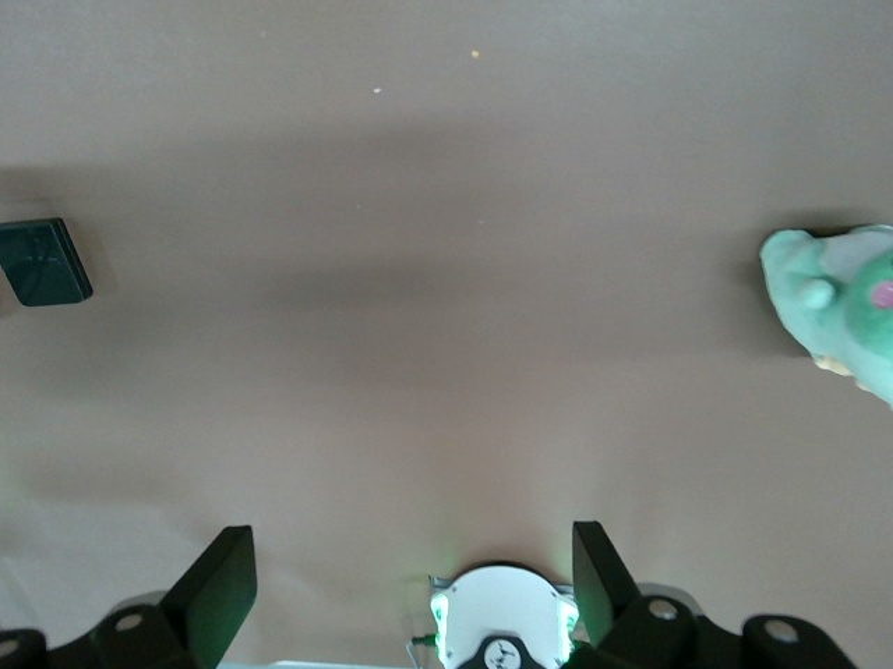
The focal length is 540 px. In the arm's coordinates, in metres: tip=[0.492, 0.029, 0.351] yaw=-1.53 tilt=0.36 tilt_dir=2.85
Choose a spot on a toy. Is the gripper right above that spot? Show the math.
Toy: at (829, 285)
Going straight down, the gripper lands at: (481, 228)
Gap right in the image ≈ 0.254 m
Gap up in the image ≈ -0.011 m
Image right, in the arm's axes = (cos(yaw), sin(yaw)) = (cos(-1.53), sin(-1.53)) = (0.041, -0.999)
Image up, in the arm's axes = (-sin(yaw), cos(yaw)) = (0.999, 0.041)
Move = gap right × image right + gap up × image up = 0.254 × (0.041, -0.999) + (-0.011) × (0.999, 0.041) = (-0.001, -0.254) m
Target = tip + move = (0.492, 0.029) + (-0.001, -0.254) = (0.491, -0.225) m
Length of the move = √((-0.001)² + (-0.254)²) = 0.254 m
Lined up (within 0.02 m)? 0.254 ≥ 0.02, so no
